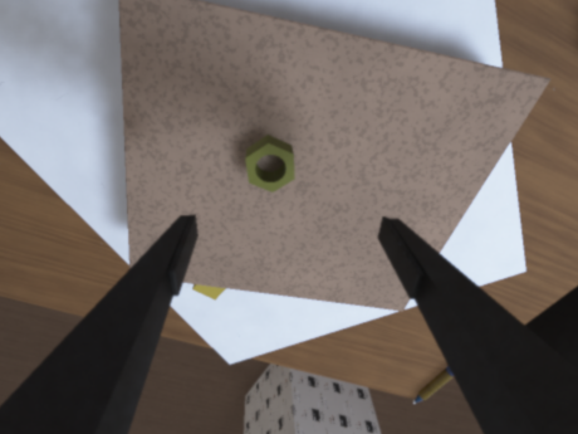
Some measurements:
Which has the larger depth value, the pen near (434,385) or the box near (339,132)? pen
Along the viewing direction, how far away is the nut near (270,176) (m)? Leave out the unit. 0.170
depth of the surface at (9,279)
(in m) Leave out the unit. 0.278
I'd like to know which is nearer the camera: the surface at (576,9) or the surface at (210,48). surface at (210,48)
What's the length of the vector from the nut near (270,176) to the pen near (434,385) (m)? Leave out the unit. 0.389
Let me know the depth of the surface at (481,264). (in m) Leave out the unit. 0.308
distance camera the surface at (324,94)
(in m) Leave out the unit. 0.152
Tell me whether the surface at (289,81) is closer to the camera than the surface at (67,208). Yes
